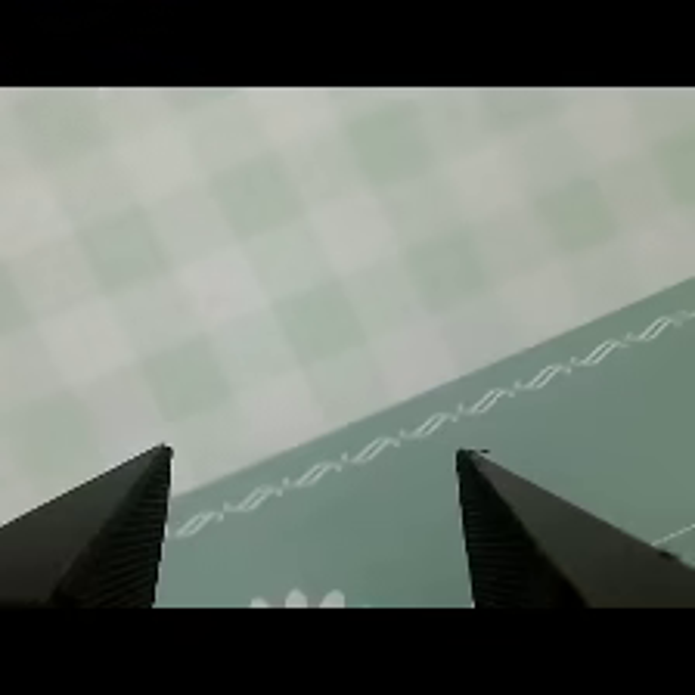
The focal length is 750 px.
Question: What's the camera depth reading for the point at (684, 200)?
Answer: 415 mm.

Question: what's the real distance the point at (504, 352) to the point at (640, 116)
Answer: 153 mm.

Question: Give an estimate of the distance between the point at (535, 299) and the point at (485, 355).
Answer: 41 mm.

